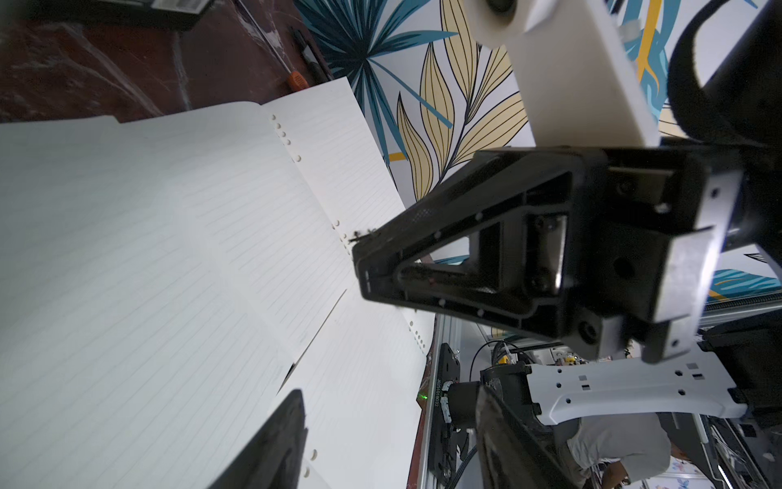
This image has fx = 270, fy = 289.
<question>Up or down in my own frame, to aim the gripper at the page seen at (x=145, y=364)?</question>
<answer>Down</answer>
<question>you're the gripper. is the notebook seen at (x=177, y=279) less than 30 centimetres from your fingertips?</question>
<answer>Yes</answer>
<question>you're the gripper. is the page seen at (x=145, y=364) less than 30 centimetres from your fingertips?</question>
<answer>Yes</answer>
